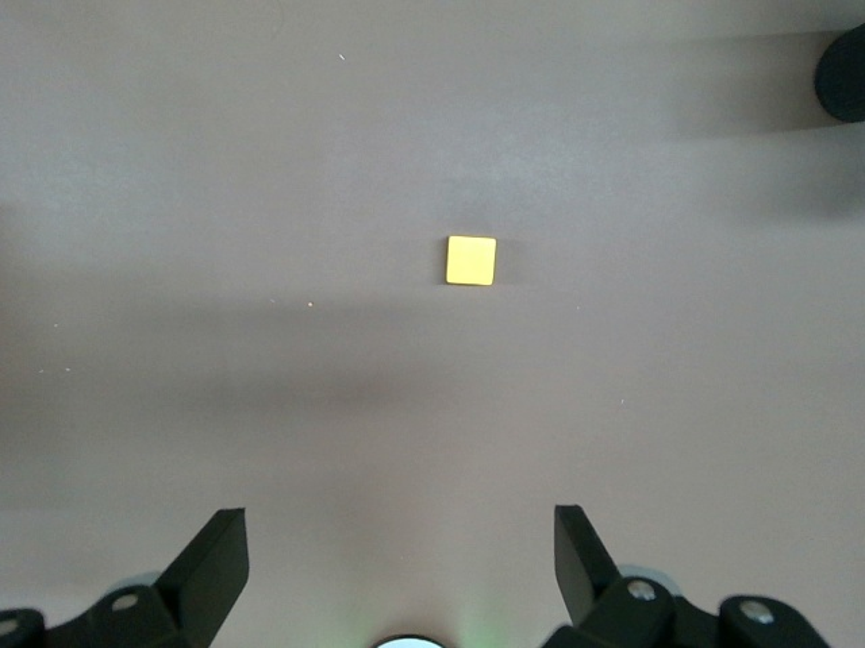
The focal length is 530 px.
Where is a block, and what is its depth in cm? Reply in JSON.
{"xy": [471, 261], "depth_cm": 55.9}
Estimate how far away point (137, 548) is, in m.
0.684
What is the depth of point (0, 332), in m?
0.629
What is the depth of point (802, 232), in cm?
58.4
